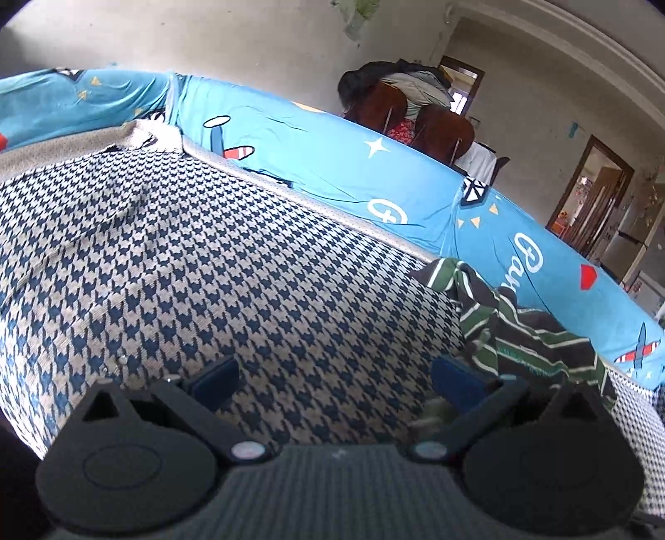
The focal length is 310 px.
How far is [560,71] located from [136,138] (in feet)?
16.33

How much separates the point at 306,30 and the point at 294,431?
5.569ft

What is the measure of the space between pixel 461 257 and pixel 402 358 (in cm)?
32.5

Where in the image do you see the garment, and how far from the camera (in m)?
(528, 332), 0.472 m

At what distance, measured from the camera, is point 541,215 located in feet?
12.03

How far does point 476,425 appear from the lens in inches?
2.73

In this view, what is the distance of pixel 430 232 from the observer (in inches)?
22.83

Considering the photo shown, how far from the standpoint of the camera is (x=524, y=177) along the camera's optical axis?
11.728ft

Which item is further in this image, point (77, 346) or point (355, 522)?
point (77, 346)

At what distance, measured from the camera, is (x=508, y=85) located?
125.22 inches

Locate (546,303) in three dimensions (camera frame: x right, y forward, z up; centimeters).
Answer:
(44.9, 56.5, -3.8)

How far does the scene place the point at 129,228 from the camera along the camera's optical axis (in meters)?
0.32

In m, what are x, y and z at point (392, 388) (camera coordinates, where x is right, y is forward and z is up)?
(0.053, 0.294, -0.102)

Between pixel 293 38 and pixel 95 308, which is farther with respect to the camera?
pixel 293 38

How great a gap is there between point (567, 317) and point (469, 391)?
2.126ft

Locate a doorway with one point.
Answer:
(589, 195)

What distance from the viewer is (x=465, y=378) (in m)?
0.12

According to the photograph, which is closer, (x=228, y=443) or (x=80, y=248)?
(x=228, y=443)

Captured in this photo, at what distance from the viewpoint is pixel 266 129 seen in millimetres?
591
